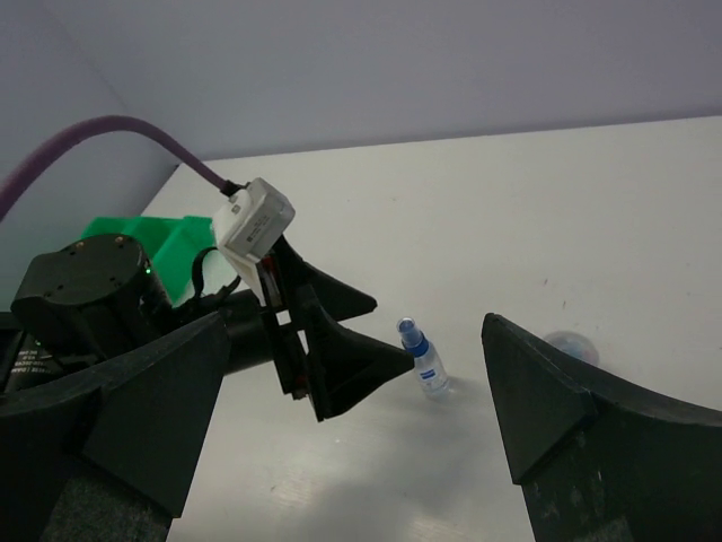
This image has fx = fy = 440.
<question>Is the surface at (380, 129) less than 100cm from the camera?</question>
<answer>yep</answer>
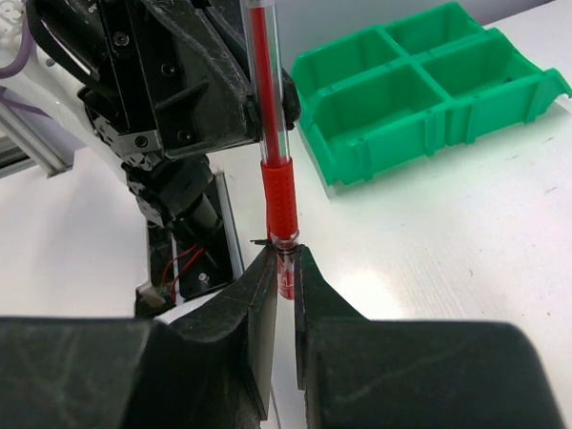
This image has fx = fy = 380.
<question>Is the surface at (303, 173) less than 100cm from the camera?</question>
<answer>yep</answer>
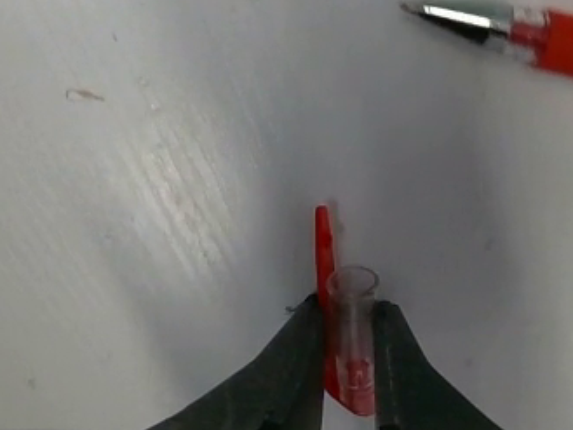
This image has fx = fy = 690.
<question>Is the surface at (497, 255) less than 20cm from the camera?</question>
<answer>yep</answer>
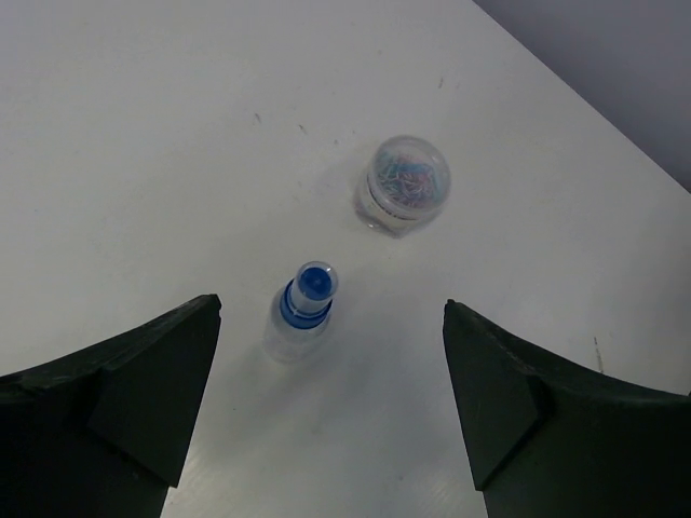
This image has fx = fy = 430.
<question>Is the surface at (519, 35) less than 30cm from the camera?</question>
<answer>nope</answer>
